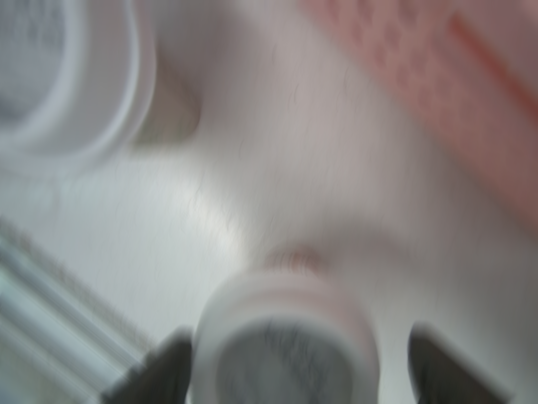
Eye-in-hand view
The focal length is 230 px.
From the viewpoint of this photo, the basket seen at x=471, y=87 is 8 centimeters away.
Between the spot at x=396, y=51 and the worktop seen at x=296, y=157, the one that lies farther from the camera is the worktop seen at x=296, y=157.
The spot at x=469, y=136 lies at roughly 10 centimeters from the camera.
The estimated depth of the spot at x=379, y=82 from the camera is 13 centimeters.
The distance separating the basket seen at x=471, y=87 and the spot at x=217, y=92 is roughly 12 centimeters.
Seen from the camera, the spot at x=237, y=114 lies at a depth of 14 centimeters.
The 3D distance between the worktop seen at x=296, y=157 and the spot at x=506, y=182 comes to 11 centimeters.
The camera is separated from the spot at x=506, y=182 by 11 centimeters.
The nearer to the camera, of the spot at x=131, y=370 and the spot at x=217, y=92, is the spot at x=217, y=92.
